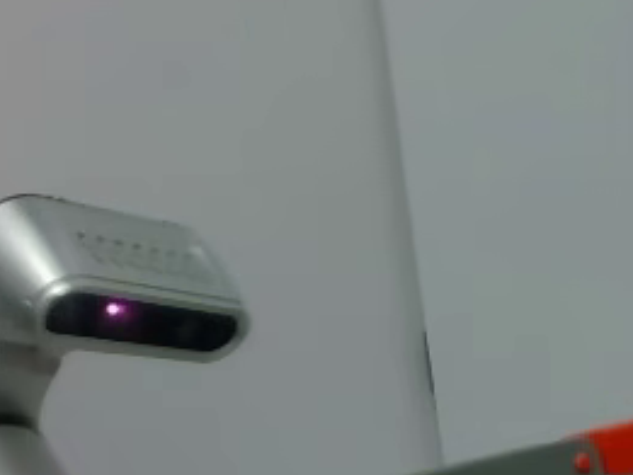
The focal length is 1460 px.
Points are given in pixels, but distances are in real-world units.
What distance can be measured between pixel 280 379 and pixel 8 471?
43.3cm

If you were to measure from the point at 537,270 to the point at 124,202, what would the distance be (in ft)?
0.872

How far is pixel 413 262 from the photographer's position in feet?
3.366

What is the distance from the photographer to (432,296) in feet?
3.321

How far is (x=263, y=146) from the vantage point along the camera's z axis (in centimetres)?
98.5

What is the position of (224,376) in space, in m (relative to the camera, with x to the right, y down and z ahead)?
(-0.061, 0.092, 0.973)

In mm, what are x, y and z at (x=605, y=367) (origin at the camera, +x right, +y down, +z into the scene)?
(171, 77, 860)

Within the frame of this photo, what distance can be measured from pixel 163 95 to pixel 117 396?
19.5cm

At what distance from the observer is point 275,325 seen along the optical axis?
98.7cm

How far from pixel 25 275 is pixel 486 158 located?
463 millimetres

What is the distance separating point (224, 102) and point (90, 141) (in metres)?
0.092

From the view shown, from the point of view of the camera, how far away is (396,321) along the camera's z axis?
102.1 cm

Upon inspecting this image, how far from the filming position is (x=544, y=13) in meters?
0.873

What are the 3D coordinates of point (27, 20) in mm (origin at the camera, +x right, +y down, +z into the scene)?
(-176, -133, 929)

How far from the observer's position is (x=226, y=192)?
3.199 feet

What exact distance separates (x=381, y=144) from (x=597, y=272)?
0.218 meters

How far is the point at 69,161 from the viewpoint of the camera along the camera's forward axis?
93.7cm

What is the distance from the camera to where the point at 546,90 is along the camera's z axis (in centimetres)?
87.9
